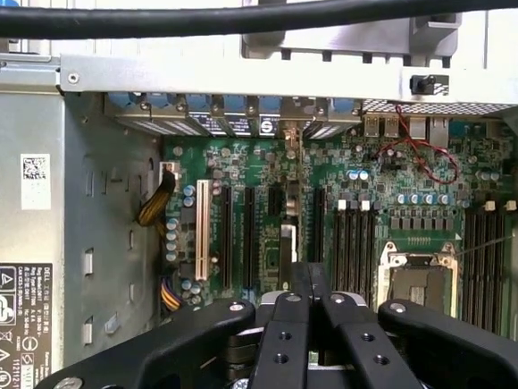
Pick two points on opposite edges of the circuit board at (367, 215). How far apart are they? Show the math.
True size ≈ 29.7 cm
Opposite edges: (168, 227), (499, 208)
Apparent size = √((499 − 168)² + (227 − 208)²) = 332 px
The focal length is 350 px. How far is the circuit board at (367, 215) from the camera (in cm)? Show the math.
Depth = focal length × true size / apparent size = 350 × 29.7 / 332 = 31.3 cm
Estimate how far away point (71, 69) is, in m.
0.156
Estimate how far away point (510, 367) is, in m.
0.076
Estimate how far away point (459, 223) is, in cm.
32.6
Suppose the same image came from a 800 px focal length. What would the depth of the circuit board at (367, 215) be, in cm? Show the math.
Depth = focal length × true size / apparent size = 800 × 29.7 / 332 = 71.6 cm
